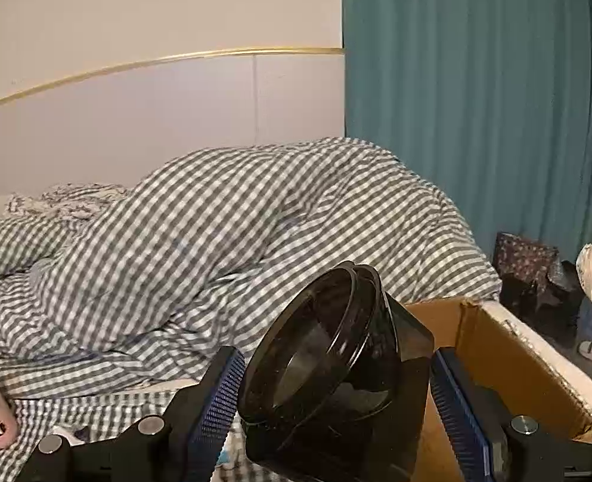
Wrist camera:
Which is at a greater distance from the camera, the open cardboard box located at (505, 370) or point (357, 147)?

point (357, 147)

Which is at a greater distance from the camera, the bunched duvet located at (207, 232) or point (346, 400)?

bunched duvet located at (207, 232)

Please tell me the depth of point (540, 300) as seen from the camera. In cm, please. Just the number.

160.7

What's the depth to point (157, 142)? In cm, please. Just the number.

123.6

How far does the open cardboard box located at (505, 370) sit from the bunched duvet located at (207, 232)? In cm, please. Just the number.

43.5

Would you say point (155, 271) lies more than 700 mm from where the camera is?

No

